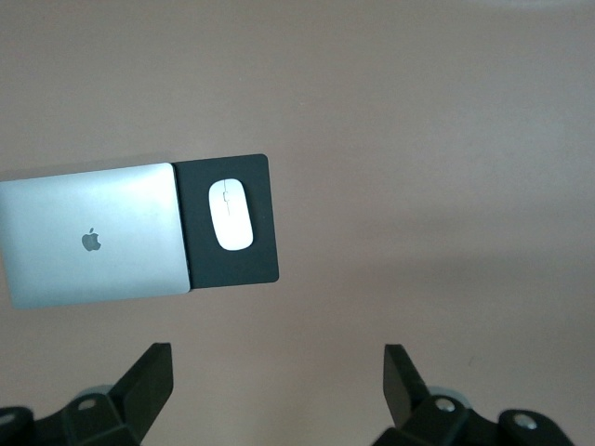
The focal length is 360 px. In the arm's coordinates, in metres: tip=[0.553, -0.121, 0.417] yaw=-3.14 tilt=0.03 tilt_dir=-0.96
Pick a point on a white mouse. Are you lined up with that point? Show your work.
White mouse: at (229, 215)
Where the gripper would land: (298, 248)
Error right in the picture ~ -0.108 m
Error up in the picture ~ 0.056 m
Picture right, in the arm's axes = (cos(yaw), sin(yaw)) = (cos(-3.14), sin(-3.14)) = (-1.000, -0.002)
Picture up, in the arm's axes = (-sin(yaw), cos(yaw)) = (0.002, -1.000)
Move = error right * picture right + error up * picture up = -0.108 * (-1.000, -0.002) + 0.056 * (0.002, -1.000) = (0.108, -0.056) m
Goal = tip + move = (0.553, -0.121) + (0.108, -0.056) = (0.661, -0.177) m
Distance to move = sqrt(0.108**2 + (-0.056)**2) = 0.122 m
Lined up (within 0.02 m)? 0.122 >= 0.02, so no
